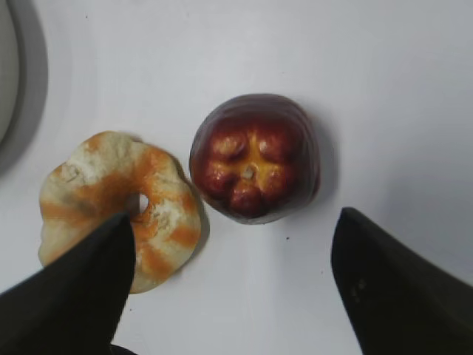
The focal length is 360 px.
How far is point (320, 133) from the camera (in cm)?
22.2
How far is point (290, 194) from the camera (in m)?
0.160
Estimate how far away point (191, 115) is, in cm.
23.7
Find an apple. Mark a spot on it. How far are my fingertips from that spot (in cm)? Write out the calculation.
Where the fingertips would meet: at (234, 240), depth ≈ 12.1 cm
Apple: at (255, 159), depth ≈ 15.7 cm
Ahead = object depth - fingertip depth = 15.7 - 12.1 = 3.6 cm
Right of the fingertips ≈ 0.9 cm
Down from the fingertips ≈ -2.7 cm
Distance = sqrt(ahead^2 + right^2 + down^2) = sqrt(3.6^2 + 0.9^2 + (-2.7)^2) = 4.6 cm
